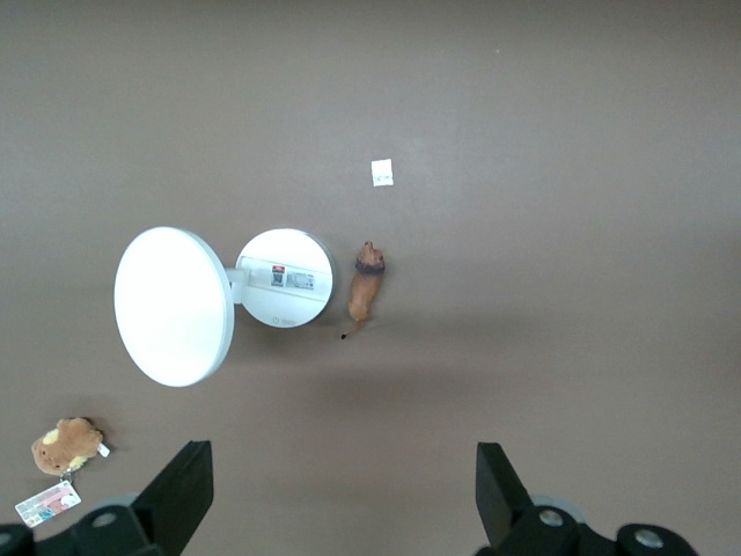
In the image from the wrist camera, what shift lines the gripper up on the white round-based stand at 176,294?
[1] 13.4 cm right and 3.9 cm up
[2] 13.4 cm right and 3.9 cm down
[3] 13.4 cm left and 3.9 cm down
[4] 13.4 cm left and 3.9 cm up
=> 4
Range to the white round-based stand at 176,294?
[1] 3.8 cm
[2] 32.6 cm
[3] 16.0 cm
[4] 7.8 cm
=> 2
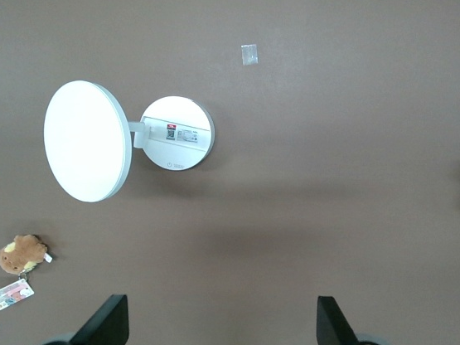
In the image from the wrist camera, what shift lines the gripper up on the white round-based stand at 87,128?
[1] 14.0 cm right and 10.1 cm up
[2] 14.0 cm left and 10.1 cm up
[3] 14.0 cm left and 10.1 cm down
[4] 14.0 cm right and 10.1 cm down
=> 2
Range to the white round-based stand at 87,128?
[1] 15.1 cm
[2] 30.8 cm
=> 2
